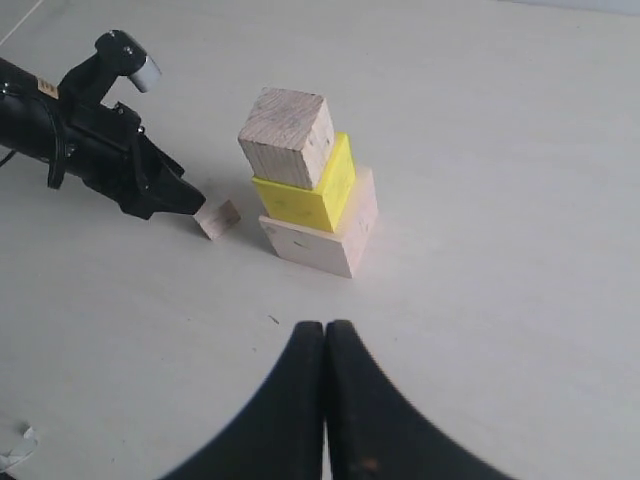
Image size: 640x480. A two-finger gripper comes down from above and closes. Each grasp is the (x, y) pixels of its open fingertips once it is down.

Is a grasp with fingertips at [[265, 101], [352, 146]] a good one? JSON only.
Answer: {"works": true}

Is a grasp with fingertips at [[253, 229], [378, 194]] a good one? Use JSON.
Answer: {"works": false, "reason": "misses"}

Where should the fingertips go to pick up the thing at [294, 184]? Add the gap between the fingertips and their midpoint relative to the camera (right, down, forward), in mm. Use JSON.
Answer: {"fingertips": [[233, 157], [343, 116]], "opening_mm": 88, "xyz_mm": [-22, -62, 369]}

